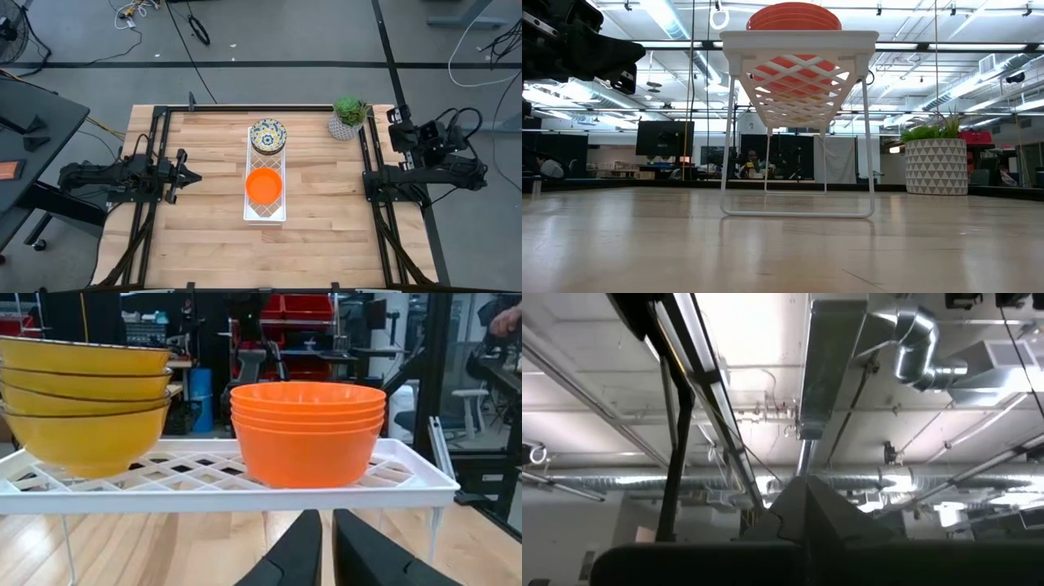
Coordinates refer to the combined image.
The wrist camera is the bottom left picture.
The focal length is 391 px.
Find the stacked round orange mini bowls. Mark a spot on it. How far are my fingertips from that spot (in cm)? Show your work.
Where the fingertips would meet: pixel (329, 530), depth: about 11.0 cm
Stacked round orange mini bowls: pixel (308, 429), depth: about 25.0 cm
Forward = object depth - fingertip depth = 25.0 - 11.0 = 14.0 cm
Right of the fingertips: about 0.0 cm
Down from the fingertips: about -4.0 cm
Distance = sqrt(forward^2 + right^2 + down^2) = sqrt(14.0^2 + 0.0^2 + (-4.0)^2) = 14.6 cm
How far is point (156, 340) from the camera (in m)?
4.29
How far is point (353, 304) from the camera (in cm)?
441.1
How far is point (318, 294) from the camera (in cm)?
427.5
